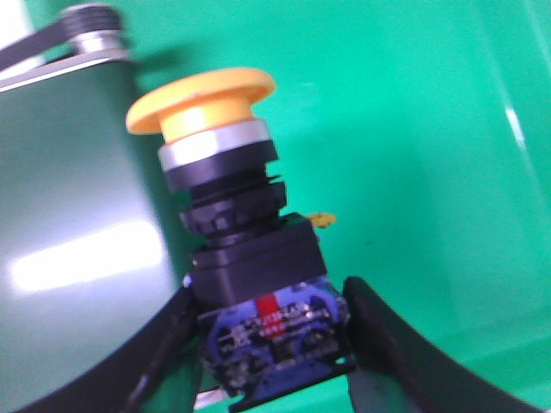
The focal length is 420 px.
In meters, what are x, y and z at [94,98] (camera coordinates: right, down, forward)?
(-0.078, -0.043, 0.186)

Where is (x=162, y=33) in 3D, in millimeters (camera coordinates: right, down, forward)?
(-66, -97, 255)

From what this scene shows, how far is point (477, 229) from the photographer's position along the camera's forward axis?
0.246 metres

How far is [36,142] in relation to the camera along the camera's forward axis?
0.607ft

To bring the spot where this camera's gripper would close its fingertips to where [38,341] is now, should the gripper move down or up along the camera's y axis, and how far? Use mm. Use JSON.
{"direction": "down", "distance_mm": 30}

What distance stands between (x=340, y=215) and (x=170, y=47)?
0.142m

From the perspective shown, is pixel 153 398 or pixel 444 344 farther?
pixel 444 344

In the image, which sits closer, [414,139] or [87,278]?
[87,278]

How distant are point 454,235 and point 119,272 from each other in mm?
182

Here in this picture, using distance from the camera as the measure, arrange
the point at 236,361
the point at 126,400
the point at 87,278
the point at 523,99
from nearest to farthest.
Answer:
the point at 126,400 < the point at 236,361 < the point at 87,278 < the point at 523,99

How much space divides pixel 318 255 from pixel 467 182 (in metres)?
0.185

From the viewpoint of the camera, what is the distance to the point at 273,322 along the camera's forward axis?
0.090 metres

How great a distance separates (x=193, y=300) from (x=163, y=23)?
0.208 m

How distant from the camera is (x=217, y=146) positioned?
95 millimetres

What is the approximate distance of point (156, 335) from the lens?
8.0 centimetres

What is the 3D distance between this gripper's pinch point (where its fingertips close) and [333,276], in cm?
13.5

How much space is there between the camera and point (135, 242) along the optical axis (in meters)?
0.184

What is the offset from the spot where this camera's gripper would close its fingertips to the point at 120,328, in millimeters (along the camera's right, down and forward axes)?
(-68, 25, 67)

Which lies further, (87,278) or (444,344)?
(444,344)

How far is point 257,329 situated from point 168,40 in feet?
0.698

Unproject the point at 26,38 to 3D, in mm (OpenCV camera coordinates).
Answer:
(-113, -72, 195)

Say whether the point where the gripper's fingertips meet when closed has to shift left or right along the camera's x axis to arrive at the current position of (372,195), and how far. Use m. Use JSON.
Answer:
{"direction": "right", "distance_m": 0.055}

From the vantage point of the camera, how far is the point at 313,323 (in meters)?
0.092

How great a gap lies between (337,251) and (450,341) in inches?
3.21

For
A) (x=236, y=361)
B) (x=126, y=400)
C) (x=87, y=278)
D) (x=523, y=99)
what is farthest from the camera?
(x=523, y=99)

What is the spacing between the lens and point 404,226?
0.248 meters

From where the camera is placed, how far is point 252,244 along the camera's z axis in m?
0.092
